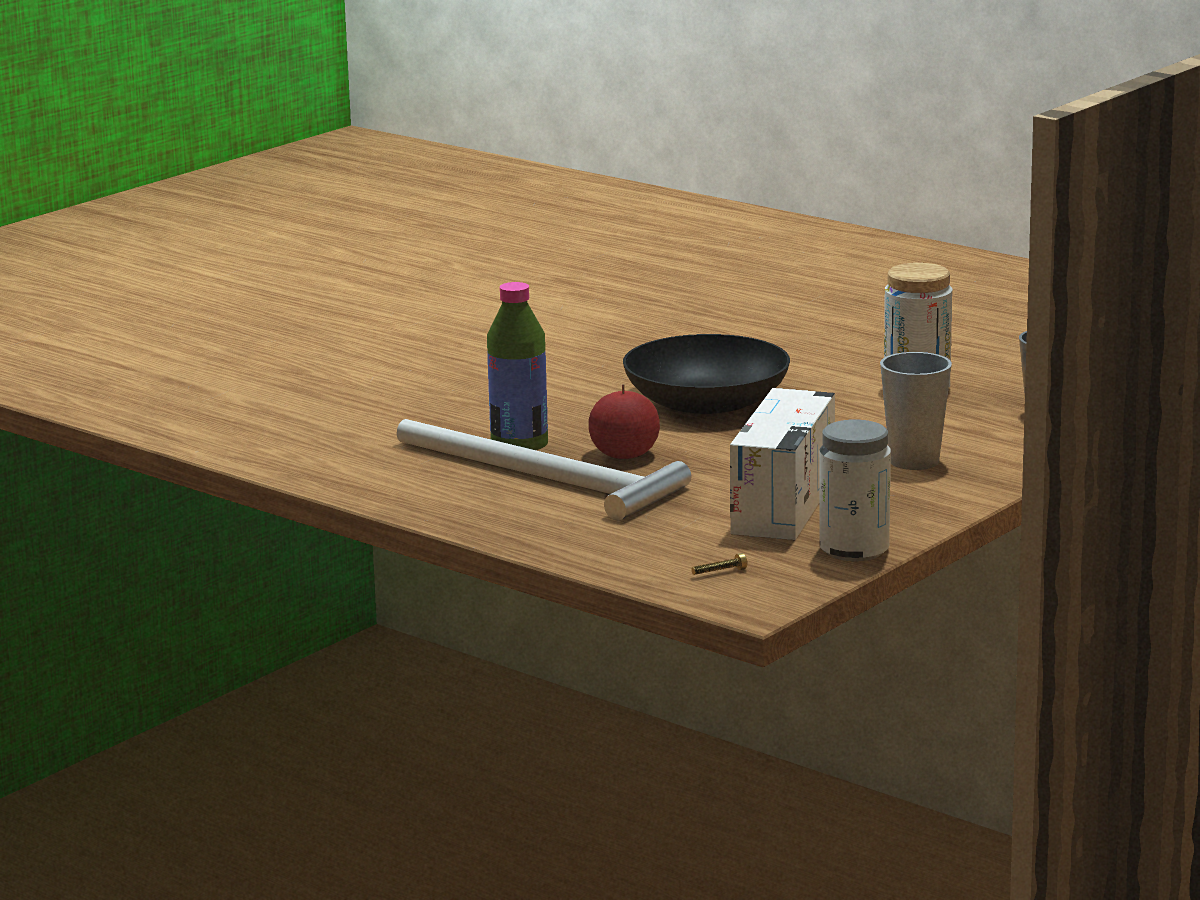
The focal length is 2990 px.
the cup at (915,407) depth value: 2.98m
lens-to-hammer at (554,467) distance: 2.99m
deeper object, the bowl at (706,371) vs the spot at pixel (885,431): the bowl at (706,371)
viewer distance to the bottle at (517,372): 3.05m
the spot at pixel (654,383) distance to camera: 3.14m
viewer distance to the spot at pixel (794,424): 2.87m
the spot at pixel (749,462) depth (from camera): 2.83m
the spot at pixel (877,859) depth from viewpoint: 3.91m
